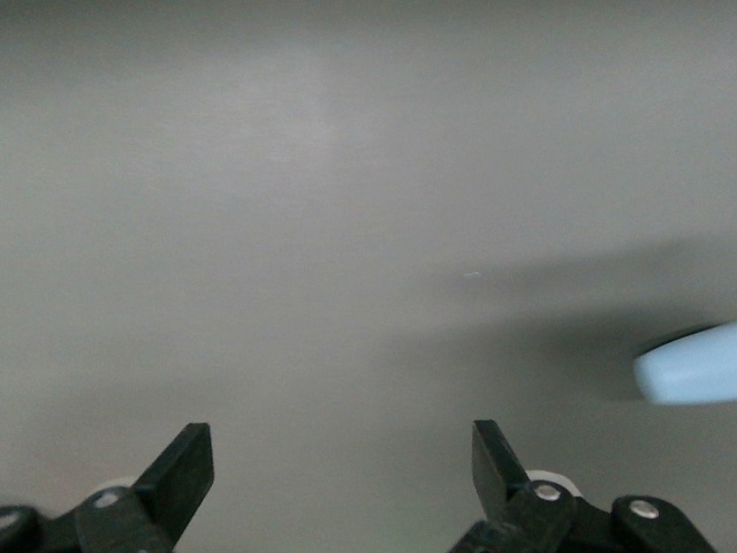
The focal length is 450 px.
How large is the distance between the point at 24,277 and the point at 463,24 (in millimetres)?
589

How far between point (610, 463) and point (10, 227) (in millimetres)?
784

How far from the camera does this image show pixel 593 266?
0.496 m

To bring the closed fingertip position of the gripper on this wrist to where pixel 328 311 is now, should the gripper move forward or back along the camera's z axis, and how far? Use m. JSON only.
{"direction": "forward", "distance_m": 0.364}

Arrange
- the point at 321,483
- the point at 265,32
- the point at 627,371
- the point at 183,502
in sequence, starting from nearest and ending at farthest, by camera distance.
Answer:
the point at 183,502
the point at 265,32
the point at 627,371
the point at 321,483

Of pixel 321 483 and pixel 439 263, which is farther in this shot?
pixel 321 483

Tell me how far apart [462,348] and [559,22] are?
14.15 inches

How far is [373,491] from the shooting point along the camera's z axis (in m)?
0.576

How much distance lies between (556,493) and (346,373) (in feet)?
1.477

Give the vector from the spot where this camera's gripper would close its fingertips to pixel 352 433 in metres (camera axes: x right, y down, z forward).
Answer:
(-0.014, 0.129, 0.396)

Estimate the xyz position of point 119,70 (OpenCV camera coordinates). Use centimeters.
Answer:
(-27.7, -23.1, 48.5)

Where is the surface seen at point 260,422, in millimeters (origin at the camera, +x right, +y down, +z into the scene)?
(-141, 179, 566)

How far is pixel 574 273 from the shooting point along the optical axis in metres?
0.499

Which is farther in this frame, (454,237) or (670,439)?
(670,439)

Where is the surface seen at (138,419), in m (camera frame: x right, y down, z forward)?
(-0.304, 0.180, 0.578)

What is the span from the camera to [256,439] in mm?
572

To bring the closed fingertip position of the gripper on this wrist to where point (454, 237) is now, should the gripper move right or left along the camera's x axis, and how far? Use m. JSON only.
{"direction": "right", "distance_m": 0.102}

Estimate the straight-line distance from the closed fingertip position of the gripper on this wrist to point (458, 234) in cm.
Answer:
36.9

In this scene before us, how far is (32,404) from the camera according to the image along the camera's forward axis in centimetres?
58.4

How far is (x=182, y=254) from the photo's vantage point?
0.525 meters

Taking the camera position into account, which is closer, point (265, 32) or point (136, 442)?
point (265, 32)

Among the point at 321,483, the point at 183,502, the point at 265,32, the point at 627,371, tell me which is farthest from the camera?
the point at 321,483

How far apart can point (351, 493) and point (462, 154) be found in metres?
0.442

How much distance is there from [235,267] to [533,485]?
0.465 meters

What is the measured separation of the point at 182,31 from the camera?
472 mm

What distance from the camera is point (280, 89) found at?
18.82 inches

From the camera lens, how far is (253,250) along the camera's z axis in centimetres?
51.8
